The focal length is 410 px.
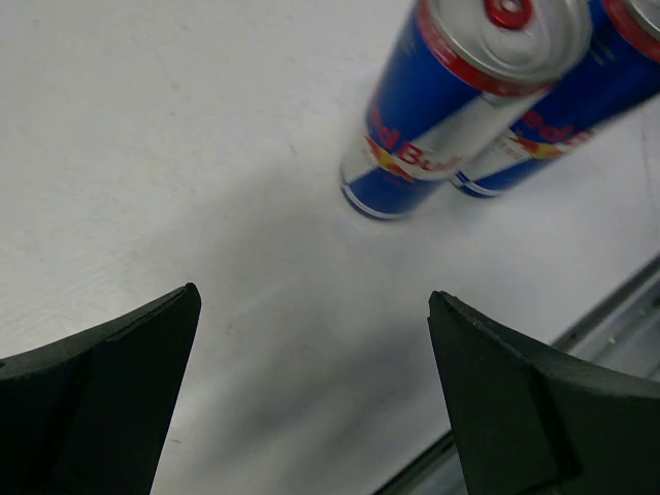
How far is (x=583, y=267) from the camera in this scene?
0.255 meters

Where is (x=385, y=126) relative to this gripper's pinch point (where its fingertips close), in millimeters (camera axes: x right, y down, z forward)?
(28, -65, 5)

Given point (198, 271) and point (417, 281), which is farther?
point (417, 281)

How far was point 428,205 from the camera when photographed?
24.6 centimetres

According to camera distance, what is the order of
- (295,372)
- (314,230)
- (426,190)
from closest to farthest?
(426,190) < (295,372) < (314,230)

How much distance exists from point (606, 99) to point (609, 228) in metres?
0.149

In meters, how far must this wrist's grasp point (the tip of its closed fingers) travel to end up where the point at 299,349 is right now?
0.072

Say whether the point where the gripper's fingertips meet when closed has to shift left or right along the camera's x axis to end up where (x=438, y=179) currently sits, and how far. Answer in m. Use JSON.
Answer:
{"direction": "right", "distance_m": 0.053}

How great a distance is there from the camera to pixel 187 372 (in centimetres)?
19.9

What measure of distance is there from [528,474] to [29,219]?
0.237m

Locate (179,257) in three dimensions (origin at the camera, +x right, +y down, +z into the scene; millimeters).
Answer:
(-78, 4, 212)

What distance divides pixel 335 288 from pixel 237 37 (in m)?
0.168

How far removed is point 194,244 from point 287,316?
0.205ft

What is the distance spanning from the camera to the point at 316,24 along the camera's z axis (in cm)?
26.4

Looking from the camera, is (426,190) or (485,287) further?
(485,287)

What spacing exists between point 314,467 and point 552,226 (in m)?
0.204

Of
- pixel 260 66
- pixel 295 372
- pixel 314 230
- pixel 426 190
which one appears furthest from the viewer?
pixel 260 66

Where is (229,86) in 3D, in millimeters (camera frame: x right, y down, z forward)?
(-60, -99, 242)

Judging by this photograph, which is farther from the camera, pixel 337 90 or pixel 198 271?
pixel 337 90

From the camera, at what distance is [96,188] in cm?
21.3

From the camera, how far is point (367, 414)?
210 millimetres

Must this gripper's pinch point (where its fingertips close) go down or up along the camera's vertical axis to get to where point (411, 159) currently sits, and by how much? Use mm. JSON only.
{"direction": "up", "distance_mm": 53}

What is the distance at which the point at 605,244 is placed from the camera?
262mm

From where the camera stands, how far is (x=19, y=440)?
0.210 feet

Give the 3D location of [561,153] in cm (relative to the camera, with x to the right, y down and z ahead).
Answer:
(10.9, -4.6, 18.8)

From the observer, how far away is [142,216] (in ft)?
0.702

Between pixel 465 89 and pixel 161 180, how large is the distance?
0.168 m
